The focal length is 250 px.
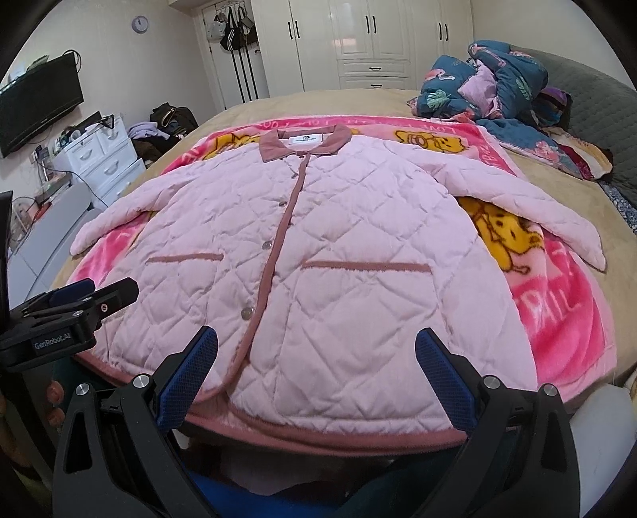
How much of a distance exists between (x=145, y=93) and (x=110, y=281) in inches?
99.18

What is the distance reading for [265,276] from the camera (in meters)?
0.274

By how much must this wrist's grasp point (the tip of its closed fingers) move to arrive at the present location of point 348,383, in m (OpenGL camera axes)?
(0.024, -0.061, -0.048)

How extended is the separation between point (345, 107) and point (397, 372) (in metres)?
1.156

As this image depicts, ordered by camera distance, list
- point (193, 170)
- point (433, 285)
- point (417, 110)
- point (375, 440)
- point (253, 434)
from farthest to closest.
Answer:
point (417, 110) → point (193, 170) → point (433, 285) → point (253, 434) → point (375, 440)

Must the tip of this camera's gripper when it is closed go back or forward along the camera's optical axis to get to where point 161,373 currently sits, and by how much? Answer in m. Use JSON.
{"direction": "back", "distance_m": 0.060}

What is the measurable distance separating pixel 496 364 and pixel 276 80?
2973mm

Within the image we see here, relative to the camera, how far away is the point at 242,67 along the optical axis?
8.050ft

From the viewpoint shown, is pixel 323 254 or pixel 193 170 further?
pixel 193 170

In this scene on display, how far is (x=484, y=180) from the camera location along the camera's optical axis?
0.342m

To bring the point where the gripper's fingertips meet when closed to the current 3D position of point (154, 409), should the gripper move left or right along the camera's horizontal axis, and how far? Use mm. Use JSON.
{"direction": "left", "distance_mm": 54}

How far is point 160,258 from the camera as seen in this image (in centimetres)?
31.5

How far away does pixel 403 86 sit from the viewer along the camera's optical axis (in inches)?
82.07

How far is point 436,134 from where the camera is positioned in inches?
24.79

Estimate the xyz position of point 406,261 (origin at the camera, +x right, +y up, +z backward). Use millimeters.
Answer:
(101, 0, -262)

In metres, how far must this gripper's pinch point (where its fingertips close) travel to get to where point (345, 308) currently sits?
0.101

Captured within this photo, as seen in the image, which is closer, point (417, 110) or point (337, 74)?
point (417, 110)

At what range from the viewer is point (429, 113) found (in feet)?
2.546

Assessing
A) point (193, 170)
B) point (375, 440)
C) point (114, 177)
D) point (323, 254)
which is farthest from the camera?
point (114, 177)

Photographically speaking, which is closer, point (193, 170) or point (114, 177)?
point (193, 170)

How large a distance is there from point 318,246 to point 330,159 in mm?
276

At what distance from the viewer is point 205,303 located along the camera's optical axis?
0.830 ft

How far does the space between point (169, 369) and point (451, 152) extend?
0.687m

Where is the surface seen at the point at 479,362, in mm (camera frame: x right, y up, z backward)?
(138, -85, -160)

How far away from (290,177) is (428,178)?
0.259m

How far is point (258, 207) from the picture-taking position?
38.7cm

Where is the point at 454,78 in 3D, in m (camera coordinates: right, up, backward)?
(0.611, 0.809, -0.718)
